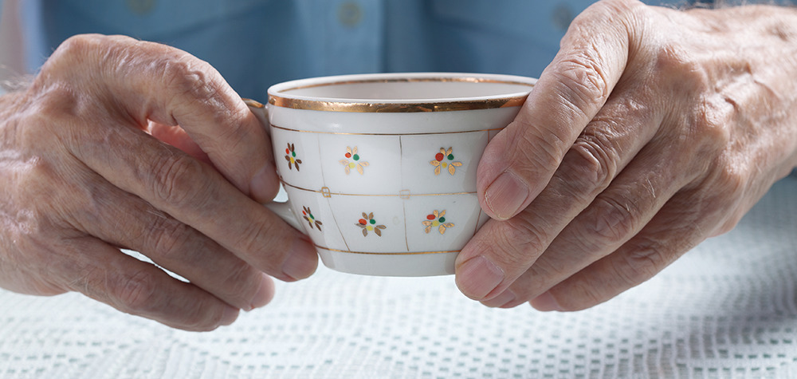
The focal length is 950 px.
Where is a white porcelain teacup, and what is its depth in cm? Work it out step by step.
Location: (386, 163)
Edge pixels: (268, 204), (531, 87)
Size in the image = √((531 - 268)² + (204 - 87)²) = 288 px
Real size ≈ 8.8 cm
Depth = focal length × real size / size in the image = 950 × 8.8 / 288 = 29.0 cm
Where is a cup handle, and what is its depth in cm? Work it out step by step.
Location: (273, 205)
Edge pixels: (253, 100), (294, 227)
Size in the image = √((294 - 253)² + (227 - 100)²) = 133 px
Real size ≈ 4.7 cm
Depth = focal length × real size / size in the image = 950 × 4.7 / 133 = 33.6 cm
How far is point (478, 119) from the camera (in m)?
0.279
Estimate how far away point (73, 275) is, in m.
0.340
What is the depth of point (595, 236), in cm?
31.8
